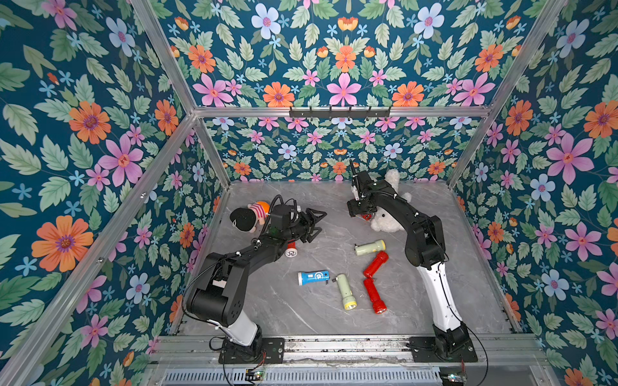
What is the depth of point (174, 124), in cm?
86.8
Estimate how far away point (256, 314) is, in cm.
82.7
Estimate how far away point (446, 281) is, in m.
0.654
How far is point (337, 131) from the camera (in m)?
1.038
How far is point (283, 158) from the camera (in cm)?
114.5
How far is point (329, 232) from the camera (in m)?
1.040
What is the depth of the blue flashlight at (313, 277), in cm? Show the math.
Real size ≈ 11.9 cm
Opposite edges: (297, 277), (329, 277)
Size in the image = 329 - 297 = 32 px
Focal length ≈ 240 px
Depth = focal length · real size / size in the image = 240 · 11.9 / 32 = 89.2 cm
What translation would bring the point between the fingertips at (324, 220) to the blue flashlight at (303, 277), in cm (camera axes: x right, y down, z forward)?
-7.9, 20.8, -2.3
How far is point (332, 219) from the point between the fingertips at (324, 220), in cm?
19.6
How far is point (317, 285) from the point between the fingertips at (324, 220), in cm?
24.6
